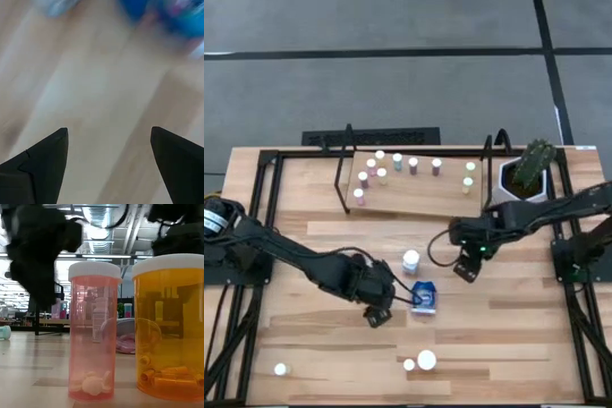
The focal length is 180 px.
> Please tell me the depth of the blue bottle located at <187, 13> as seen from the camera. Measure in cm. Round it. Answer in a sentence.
In this image, the depth of the blue bottle located at <187, 13> is roughly 16 centimetres.
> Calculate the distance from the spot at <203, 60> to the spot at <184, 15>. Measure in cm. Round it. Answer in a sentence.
A straight line from the spot at <203, 60> to the spot at <184, 15> would be 5 centimetres long.
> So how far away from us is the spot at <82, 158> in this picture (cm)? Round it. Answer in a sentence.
In camera coordinates, the spot at <82, 158> has a depth of 16 centimetres.
